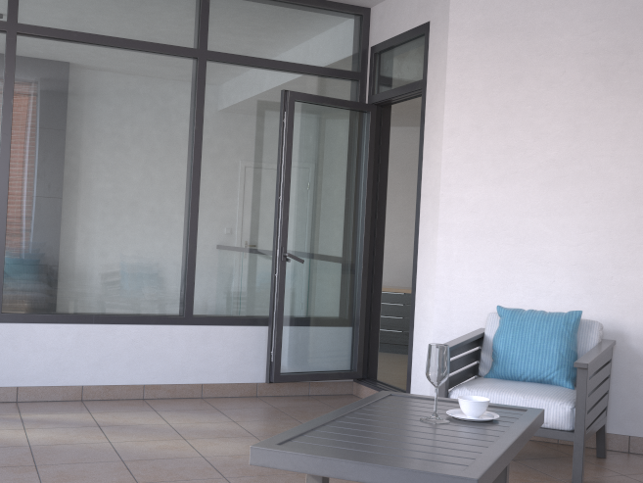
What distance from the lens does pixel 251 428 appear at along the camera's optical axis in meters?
5.13

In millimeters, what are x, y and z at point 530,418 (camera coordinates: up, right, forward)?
(-684, 808, 3323)

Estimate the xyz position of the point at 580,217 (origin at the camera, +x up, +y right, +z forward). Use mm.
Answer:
(144, 1532, 5081)

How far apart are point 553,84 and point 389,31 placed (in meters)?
1.50

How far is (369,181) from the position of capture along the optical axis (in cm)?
633

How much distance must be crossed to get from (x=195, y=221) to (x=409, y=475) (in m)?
3.83

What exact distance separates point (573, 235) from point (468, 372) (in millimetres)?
1028

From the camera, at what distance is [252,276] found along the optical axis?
245 inches

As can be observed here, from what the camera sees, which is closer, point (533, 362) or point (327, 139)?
point (533, 362)

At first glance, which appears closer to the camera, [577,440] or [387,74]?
[577,440]

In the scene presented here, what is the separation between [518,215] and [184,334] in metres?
2.40

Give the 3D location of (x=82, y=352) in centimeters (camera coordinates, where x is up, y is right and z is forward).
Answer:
(-72, -156, 574)

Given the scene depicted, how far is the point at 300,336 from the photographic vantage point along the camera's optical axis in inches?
240

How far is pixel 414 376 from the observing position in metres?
5.60

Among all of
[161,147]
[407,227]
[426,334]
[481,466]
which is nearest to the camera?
[481,466]

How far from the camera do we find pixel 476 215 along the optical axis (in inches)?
210

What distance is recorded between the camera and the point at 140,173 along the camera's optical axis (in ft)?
19.4

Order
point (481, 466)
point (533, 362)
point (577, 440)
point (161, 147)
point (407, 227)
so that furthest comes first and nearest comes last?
point (407, 227) → point (161, 147) → point (533, 362) → point (577, 440) → point (481, 466)

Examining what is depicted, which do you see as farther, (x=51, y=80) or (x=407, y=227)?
(x=407, y=227)

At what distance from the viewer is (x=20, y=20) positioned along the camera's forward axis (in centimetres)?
562

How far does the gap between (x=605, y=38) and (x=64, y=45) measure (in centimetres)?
341

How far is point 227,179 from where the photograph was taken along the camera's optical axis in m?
6.15

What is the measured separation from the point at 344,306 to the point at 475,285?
1267 mm
